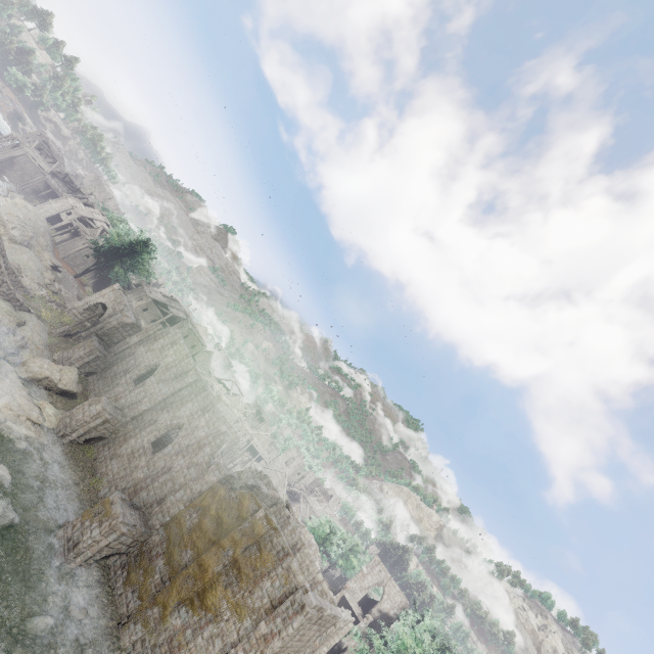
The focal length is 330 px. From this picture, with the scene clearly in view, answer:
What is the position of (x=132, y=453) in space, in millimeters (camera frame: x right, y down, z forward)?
(-15376, 9968, 25828)

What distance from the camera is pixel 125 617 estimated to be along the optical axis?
1852cm

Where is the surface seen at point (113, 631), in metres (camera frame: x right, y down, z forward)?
(-11.61, 16.56, 17.81)

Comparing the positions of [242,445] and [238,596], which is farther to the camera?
[242,445]

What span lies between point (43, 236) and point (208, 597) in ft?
191

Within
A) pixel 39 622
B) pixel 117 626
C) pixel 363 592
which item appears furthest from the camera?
pixel 363 592

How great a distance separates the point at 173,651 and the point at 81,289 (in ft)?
171

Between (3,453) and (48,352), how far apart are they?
13901mm

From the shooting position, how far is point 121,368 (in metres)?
32.8

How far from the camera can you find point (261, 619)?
17.4m

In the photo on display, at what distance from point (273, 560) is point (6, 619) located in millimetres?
12047

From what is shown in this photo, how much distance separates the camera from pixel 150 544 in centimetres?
2095

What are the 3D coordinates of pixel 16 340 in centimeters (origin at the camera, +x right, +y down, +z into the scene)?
(-2690, 120, 2836)

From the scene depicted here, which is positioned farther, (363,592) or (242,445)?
(242,445)

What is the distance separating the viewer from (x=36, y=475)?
69.0 ft

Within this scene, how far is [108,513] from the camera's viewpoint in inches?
766

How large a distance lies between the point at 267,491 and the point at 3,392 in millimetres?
20503

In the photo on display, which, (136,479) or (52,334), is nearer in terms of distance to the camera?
(136,479)

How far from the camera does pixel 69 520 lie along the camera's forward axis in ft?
67.9

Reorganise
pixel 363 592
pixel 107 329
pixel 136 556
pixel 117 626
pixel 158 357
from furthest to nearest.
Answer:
pixel 363 592 > pixel 107 329 > pixel 158 357 > pixel 136 556 > pixel 117 626

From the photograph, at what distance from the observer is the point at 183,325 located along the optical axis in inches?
2051

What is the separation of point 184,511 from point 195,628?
20.6ft

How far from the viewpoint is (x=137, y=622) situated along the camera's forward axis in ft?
59.3
